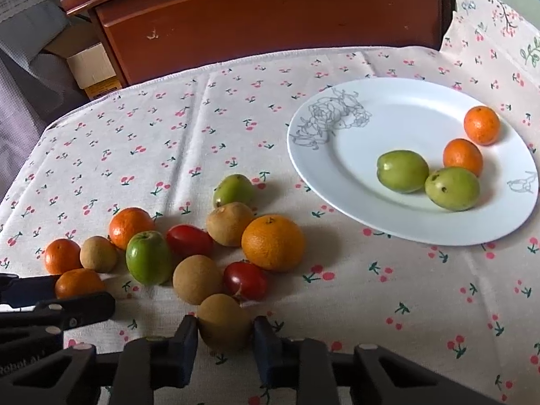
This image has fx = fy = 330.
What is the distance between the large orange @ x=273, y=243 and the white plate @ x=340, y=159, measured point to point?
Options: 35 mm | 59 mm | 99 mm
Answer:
99 mm
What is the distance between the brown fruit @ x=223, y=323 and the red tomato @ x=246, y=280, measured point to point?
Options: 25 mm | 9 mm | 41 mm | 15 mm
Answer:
41 mm
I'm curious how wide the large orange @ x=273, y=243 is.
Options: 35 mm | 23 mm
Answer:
35 mm
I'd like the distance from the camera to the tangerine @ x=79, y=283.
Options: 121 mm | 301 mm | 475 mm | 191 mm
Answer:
191 mm
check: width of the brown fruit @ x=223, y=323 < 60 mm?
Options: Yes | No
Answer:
Yes
